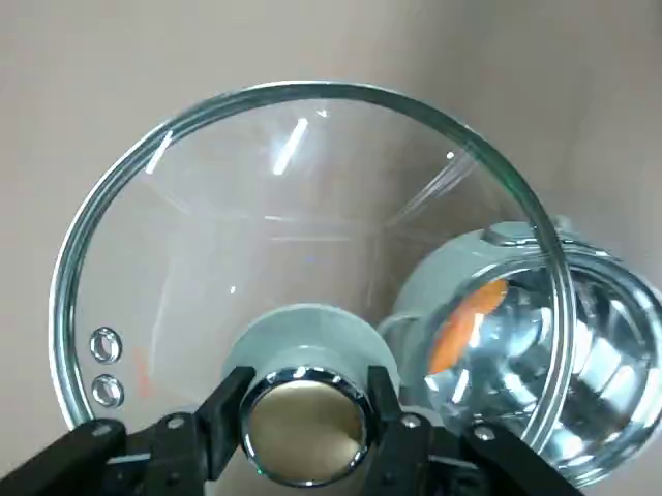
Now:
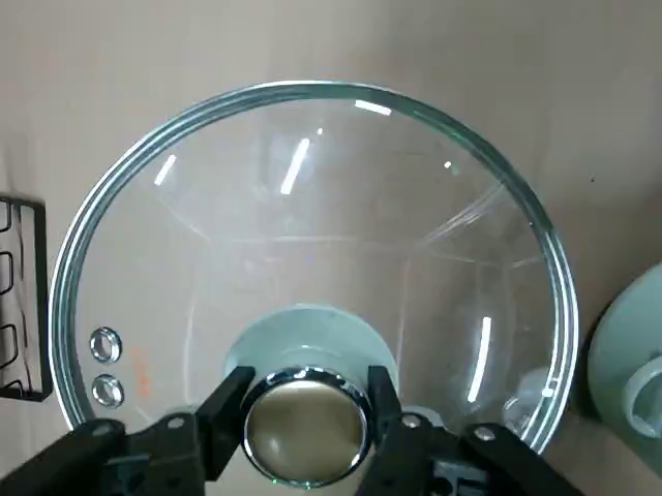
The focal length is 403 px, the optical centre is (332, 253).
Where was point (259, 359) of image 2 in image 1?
moved
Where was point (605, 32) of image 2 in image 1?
[387, 46]
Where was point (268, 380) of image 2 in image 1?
moved
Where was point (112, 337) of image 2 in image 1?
moved
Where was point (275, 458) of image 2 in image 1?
moved
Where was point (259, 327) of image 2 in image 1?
moved
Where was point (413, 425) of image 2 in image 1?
on the gripper
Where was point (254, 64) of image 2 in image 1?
[97, 55]
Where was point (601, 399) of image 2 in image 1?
hidden
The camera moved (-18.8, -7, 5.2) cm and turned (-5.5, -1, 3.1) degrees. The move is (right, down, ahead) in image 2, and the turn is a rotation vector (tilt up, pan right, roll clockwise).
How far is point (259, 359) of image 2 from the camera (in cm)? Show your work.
Match in image 1: it moved, so can't triangulate
Estimated depth ≈ 14.7 cm
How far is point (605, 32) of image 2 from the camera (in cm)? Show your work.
Match in image 1: (387, 46)
Lens distortion: small
With the camera's turn undone = (387, 46) rotated by (5.5, 1, -3.1) degrees = (384, -9)
Disparity in x = 384 − 605 = -221 px
Pixels from centre = 384 − 332 = 52 px
Depth = (focal length × move right − pixels from centre × move ahead) / disparity = (403 × (-18.8) − 52 × 5.2) / (-221) = (-7576.4 − 270.4) / (-221) = -7846.8 / (-221) = 35.5 cm
